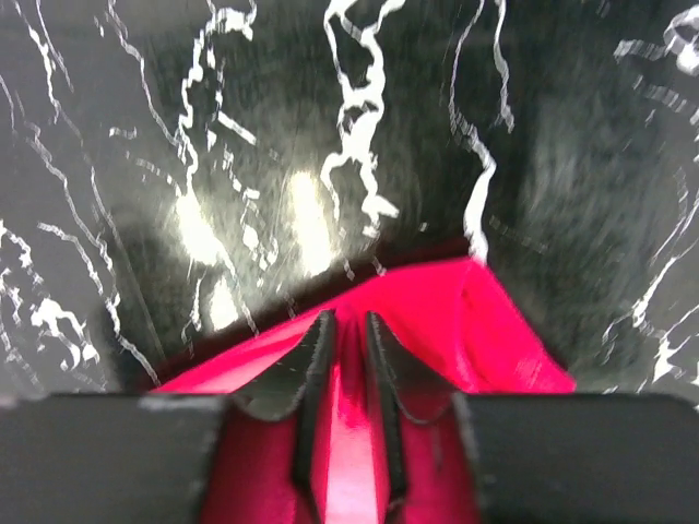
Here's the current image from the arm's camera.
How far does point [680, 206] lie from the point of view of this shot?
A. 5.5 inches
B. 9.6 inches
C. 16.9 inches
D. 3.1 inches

A. 5.5 inches

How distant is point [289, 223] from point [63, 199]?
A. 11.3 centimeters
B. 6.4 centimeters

A. 11.3 centimeters

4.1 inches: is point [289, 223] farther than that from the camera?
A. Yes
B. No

A. Yes

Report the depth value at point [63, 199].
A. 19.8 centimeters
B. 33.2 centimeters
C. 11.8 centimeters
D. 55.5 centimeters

A. 19.8 centimeters

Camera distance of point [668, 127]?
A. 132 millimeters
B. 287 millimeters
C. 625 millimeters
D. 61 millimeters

A. 132 millimeters

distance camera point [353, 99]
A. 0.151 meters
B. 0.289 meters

A. 0.151 meters

